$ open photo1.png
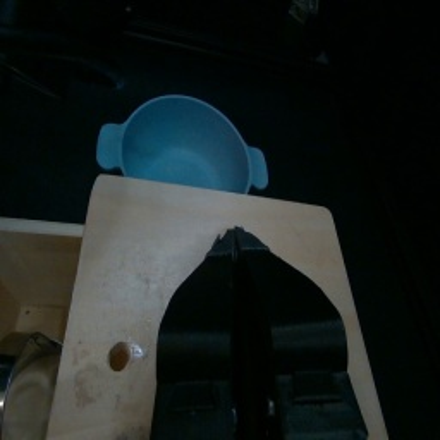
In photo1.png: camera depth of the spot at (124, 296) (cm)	12.1
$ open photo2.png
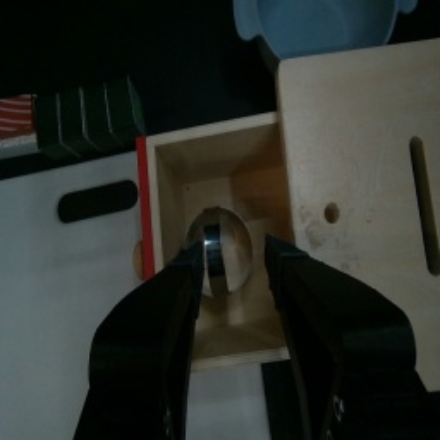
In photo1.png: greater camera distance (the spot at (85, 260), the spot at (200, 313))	spot at (85, 260)
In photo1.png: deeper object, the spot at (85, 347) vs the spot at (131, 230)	spot at (131, 230)
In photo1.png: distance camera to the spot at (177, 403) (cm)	6.7
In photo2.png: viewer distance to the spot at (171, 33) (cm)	29.8
